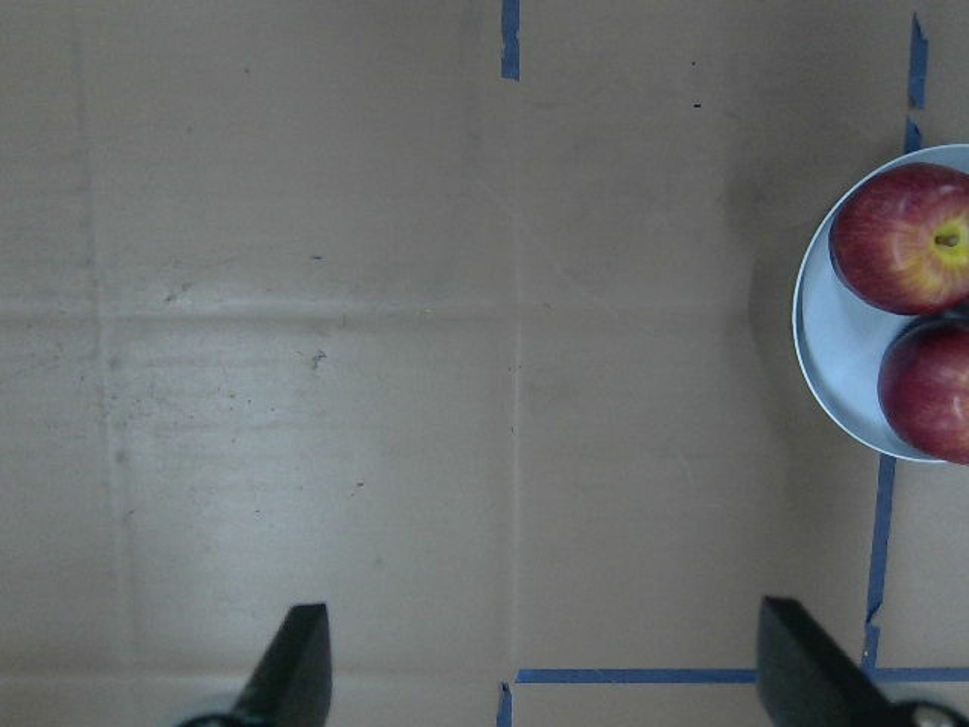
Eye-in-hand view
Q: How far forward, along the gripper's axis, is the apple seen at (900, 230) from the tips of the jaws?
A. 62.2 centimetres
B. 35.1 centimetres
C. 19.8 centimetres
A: C. 19.8 centimetres
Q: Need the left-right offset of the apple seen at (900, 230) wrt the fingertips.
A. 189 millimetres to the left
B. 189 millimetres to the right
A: B. 189 millimetres to the right
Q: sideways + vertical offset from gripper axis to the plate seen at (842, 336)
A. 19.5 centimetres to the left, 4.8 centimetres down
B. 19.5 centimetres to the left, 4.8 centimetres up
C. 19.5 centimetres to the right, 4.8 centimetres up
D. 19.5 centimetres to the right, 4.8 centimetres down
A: C. 19.5 centimetres to the right, 4.8 centimetres up
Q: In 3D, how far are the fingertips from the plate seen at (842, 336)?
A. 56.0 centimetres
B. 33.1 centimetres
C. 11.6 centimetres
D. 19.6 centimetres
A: B. 33.1 centimetres
